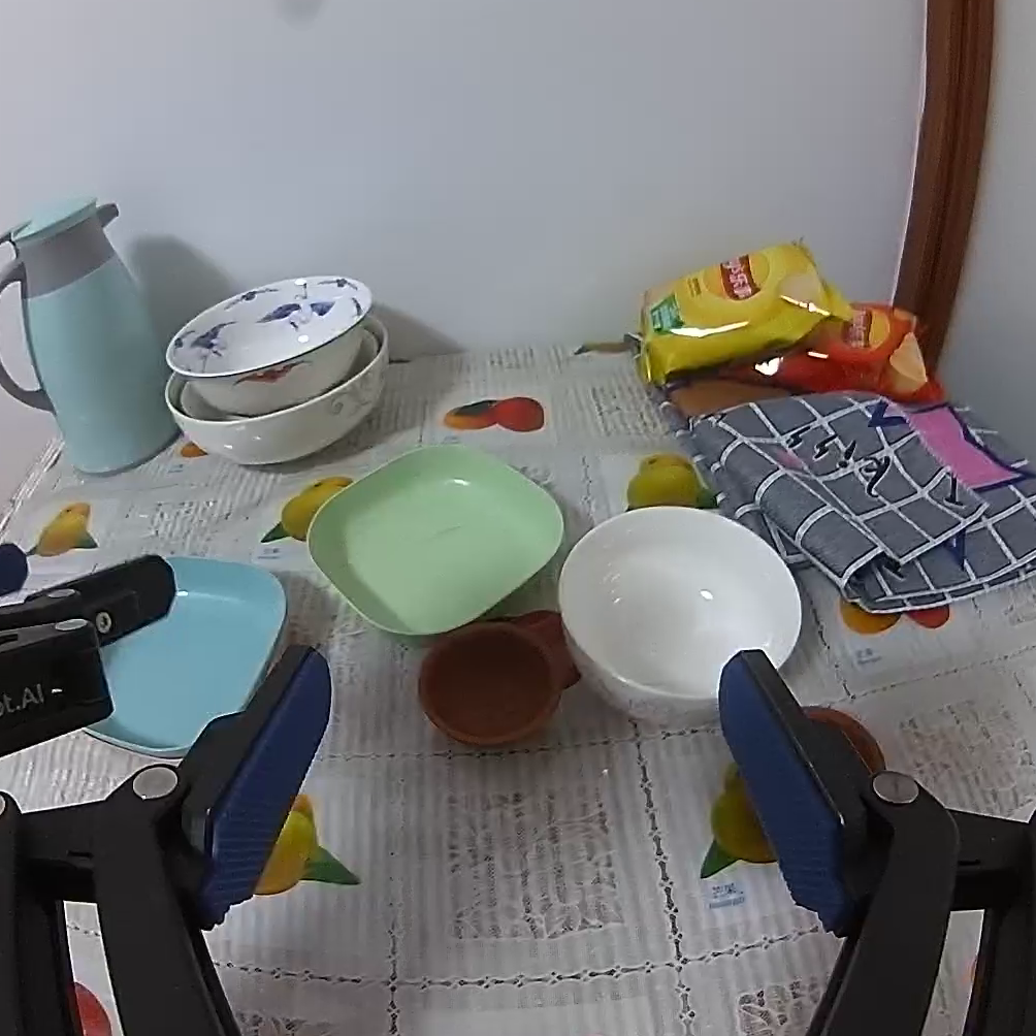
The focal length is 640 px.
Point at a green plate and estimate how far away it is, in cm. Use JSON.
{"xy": [429, 539], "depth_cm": 41.6}
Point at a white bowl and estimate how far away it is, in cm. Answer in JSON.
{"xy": [665, 590], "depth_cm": 34.9}
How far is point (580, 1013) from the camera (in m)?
0.198
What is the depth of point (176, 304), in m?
0.549
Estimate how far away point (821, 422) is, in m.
0.426
